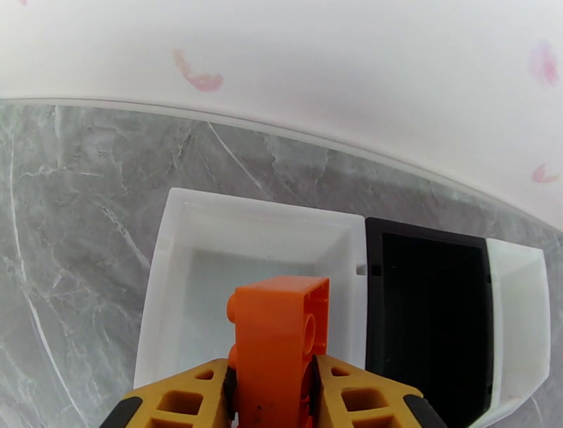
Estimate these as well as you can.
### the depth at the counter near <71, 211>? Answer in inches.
Approximately 8.7 in.

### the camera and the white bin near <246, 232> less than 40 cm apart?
Yes

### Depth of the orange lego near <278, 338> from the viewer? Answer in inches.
Maybe 2.7 in.

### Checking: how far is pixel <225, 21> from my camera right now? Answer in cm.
I'd estimate 20.6 cm.

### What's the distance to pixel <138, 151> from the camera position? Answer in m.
Estimated at 0.257 m.

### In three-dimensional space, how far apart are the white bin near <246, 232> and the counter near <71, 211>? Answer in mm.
That's roughly 171 mm.

